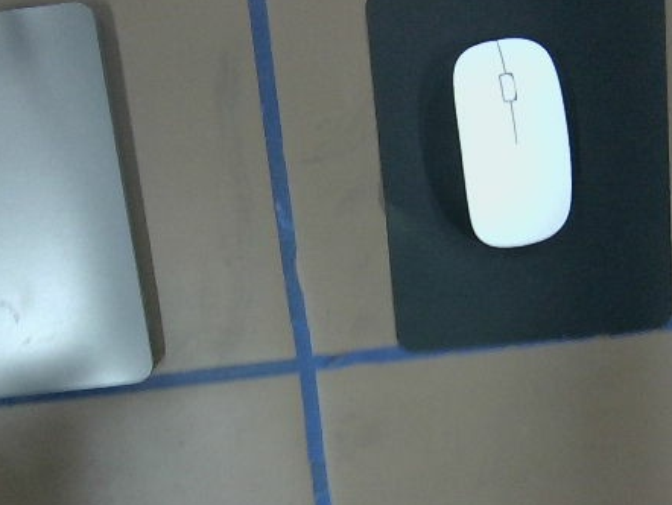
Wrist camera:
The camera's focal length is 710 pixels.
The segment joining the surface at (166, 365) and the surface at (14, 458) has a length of 11cm.
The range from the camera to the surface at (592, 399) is 43cm.
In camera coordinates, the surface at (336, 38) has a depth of 40cm.
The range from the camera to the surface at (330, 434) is 43cm.
